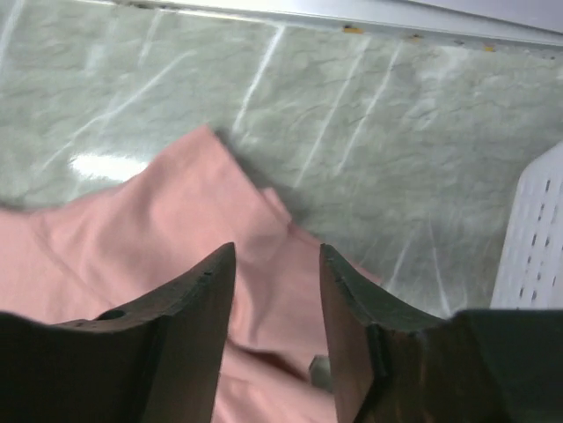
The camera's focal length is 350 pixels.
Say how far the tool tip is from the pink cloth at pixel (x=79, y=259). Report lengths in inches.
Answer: 5.1in
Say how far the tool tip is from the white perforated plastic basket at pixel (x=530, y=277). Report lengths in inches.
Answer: 5.4in
